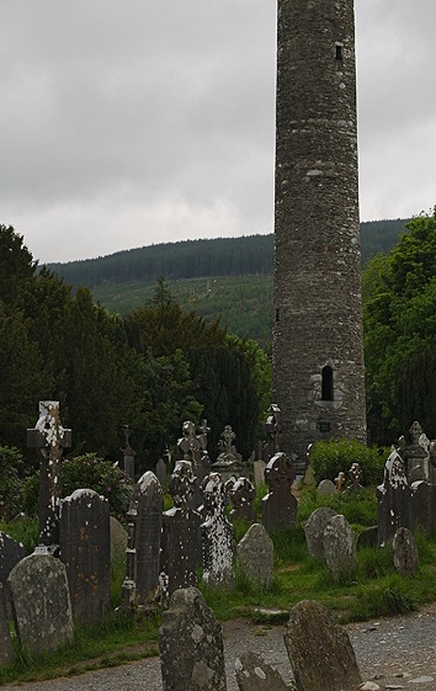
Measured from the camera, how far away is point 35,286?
27.4m

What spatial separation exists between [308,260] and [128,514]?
52.1ft

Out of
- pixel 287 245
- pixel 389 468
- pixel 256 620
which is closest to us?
pixel 256 620

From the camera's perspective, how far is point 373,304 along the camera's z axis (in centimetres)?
3867

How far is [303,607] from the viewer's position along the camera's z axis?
5980mm

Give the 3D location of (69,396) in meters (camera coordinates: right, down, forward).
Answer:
(-3.99, 1.35, 24.61)

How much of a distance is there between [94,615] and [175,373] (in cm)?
2446

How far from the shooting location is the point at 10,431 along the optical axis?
20.2 metres

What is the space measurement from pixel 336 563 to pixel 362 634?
2073 millimetres

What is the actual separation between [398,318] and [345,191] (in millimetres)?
13407

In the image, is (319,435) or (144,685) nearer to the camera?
(144,685)

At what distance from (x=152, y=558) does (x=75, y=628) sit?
3.91 feet

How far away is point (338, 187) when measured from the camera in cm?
2448

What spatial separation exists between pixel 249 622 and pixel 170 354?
2889 cm

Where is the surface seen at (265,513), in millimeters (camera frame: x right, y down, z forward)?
(668, 2366, 13143)

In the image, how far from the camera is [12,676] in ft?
24.5

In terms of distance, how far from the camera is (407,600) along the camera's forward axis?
29.9 feet

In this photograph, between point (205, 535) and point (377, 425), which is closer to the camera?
point (205, 535)

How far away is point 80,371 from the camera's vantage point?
24.7 m

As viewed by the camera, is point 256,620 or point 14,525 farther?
point 14,525

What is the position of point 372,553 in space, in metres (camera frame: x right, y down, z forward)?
(1.81, 2.43, 10.95)

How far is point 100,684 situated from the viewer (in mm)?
7328

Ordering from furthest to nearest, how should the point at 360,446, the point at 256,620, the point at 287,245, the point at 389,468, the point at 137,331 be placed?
the point at 137,331, the point at 287,245, the point at 360,446, the point at 389,468, the point at 256,620
